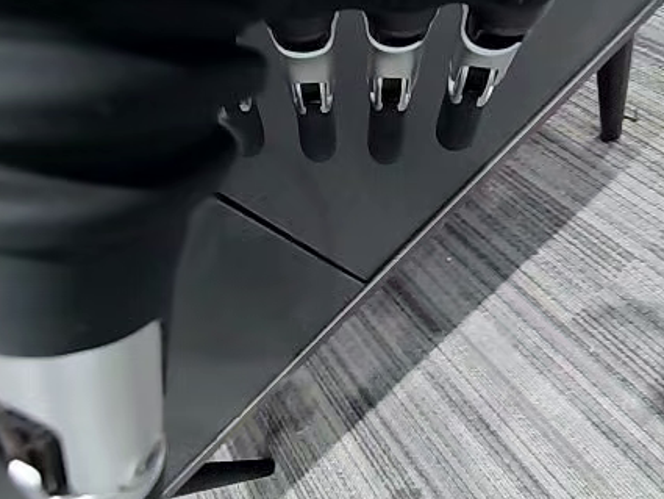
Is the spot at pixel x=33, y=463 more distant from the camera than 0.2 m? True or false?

False.

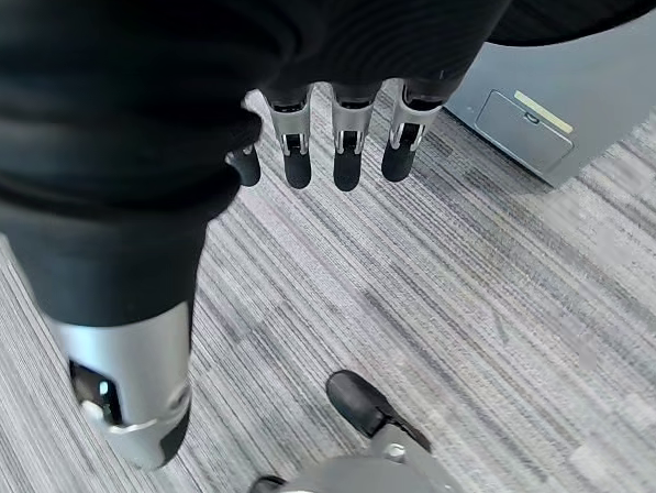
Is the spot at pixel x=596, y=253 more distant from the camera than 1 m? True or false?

False.

